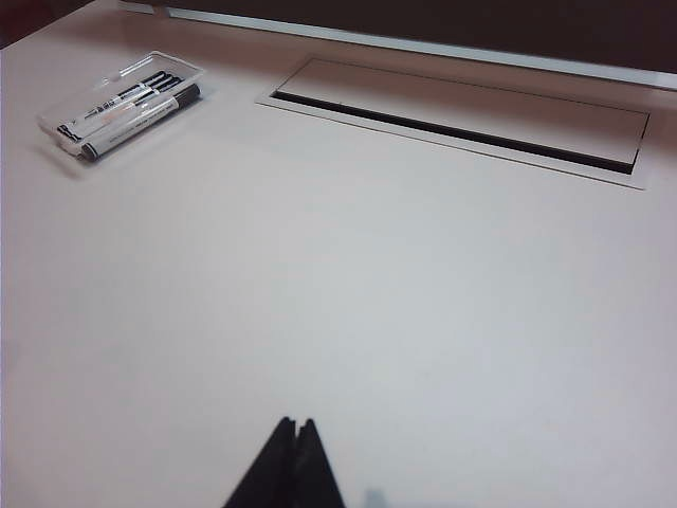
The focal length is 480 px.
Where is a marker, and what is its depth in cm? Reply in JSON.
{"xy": [104, 142], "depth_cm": 50.0}
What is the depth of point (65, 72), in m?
0.664
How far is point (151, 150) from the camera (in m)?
0.507
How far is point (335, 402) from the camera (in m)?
0.295
